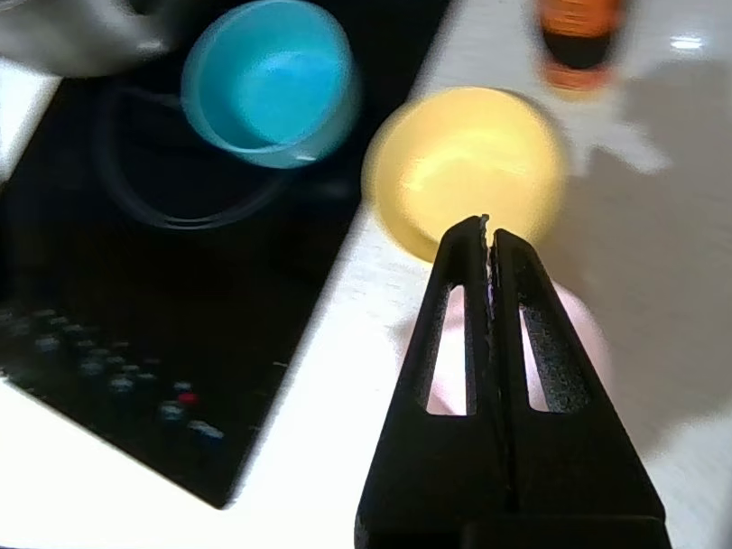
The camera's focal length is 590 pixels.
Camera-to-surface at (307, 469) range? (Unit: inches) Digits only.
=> 15.8
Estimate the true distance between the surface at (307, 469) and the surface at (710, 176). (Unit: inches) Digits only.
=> 12.7
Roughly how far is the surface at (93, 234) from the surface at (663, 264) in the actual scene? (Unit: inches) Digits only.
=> 16.4
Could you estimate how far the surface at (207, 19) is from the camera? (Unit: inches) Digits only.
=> 18.7
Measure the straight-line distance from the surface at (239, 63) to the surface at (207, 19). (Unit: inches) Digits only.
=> 3.0
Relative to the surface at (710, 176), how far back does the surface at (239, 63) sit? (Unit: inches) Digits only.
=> 3.2
